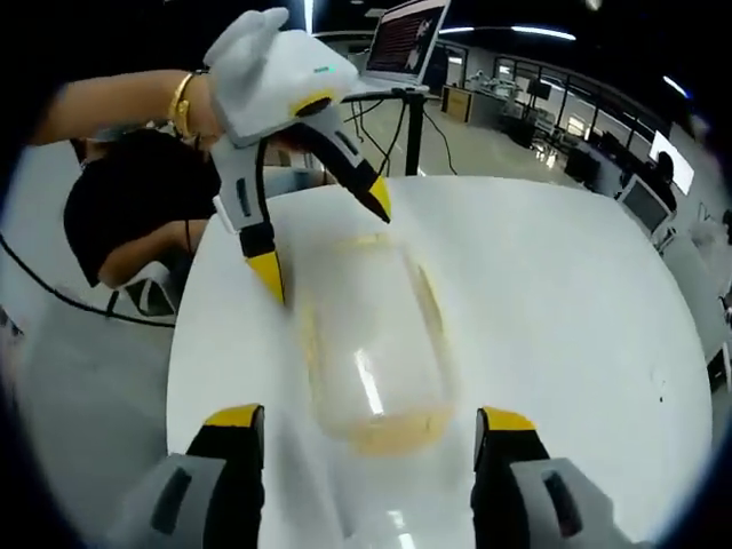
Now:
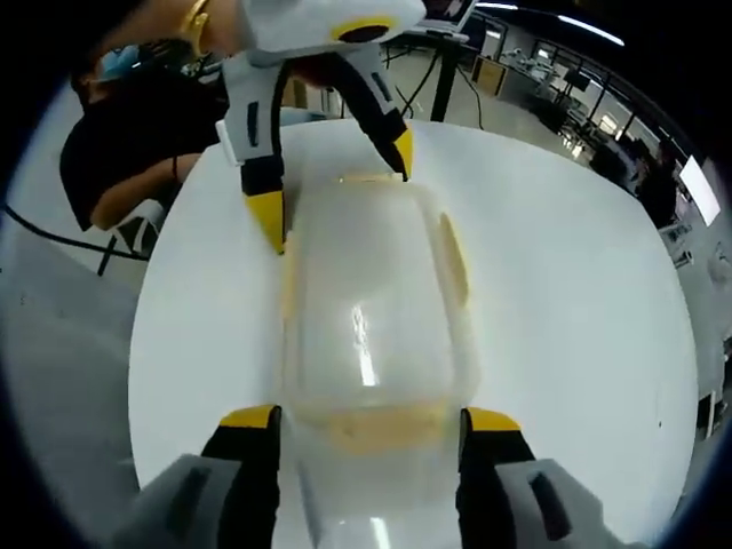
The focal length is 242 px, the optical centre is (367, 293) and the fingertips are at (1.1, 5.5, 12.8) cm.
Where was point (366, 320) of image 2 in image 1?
[368, 353]
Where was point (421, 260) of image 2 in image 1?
[406, 299]
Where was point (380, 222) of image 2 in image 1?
[367, 269]
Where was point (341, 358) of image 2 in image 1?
[353, 385]
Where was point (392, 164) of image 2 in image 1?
[372, 208]
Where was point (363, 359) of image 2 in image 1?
[371, 384]
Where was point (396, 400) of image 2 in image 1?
[398, 413]
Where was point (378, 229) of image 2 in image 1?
[366, 275]
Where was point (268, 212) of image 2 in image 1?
[267, 270]
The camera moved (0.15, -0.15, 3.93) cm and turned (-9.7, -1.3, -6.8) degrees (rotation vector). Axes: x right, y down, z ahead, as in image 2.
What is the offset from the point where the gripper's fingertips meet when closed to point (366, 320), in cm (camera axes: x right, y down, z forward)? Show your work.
Same point in image 1: (368, 353)
Lens distortion: small
Without the rotation = (368, 353) rotated by (9.7, 1.3, 6.8) degrees = (369, 311)
Parallax in y = 311 - 320 = -9 px, too small to triangulate
Depth ~ 14.6 cm
Right of the camera = (x - centre x) * depth / focal length = (366 - 367) * 14.6 / 242 = -0.1 cm
Down from the camera = (y - centre y) * depth / focal length = (320 - 293) * 14.6 / 242 = 1.6 cm
From the fingertips = (right, down, depth) - fingertips = (-0.1, 1.6, 14.6) - (1.1, 5.5, 12.8) = (-1.2, -3.9, 1.8) cm
Is that point where the fingertips would close? no
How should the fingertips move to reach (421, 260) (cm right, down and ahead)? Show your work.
Same point in image 1: (406, 299)
Lens distortion: small
Without the rotation = (406, 299) rotated by (9.7, 1.3, 6.8) degrees = (413, 263)
Parallax in x = 413 - 421 = -8 px, too small to triangulate
Depth ~ 16.7 cm
Right of the camera = (x - centre x) * depth / focal length = (421 - 367) * 16.7 / 242 = 3.7 cm
Down from the camera = (y - centre y) * depth / focal length = (260 - 293) * 16.7 / 242 = -2.3 cm
From the fingertips = (right, down, depth) - fingertips = (3.7, -2.3, 16.7) - (1.1, 5.5, 12.8) = (2.6, -7.8, 3.9) cm
Is that point where the fingertips would close? no
